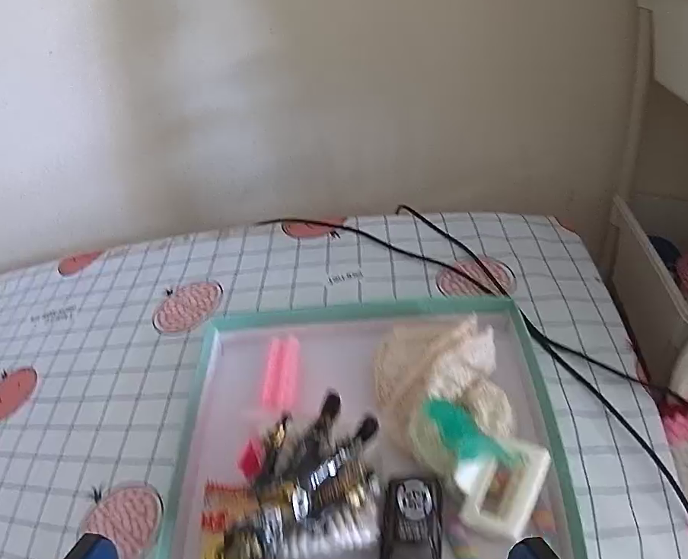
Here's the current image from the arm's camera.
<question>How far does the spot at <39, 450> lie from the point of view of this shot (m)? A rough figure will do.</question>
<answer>Around 0.30 m.</answer>
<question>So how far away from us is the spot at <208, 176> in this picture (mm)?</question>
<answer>Close to 528 mm.</answer>
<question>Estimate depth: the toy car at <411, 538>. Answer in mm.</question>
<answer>Depth: 205 mm.</answer>
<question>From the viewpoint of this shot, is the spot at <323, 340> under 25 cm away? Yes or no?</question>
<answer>No</answer>
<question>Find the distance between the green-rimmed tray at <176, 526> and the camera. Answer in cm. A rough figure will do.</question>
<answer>That's 24 cm.</answer>
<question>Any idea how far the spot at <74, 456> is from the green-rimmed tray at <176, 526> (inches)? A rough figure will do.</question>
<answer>Roughly 5 in.</answer>
